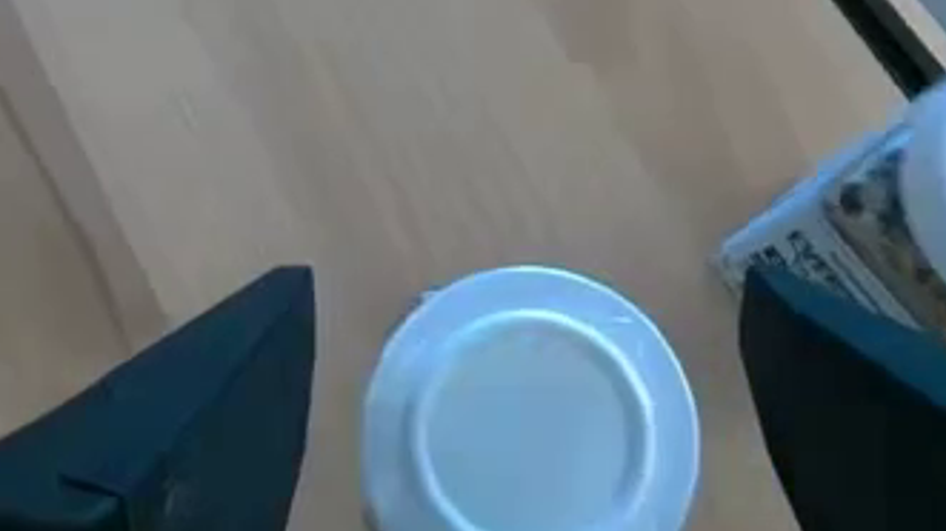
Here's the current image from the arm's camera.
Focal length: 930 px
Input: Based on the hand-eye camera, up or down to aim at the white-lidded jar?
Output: down
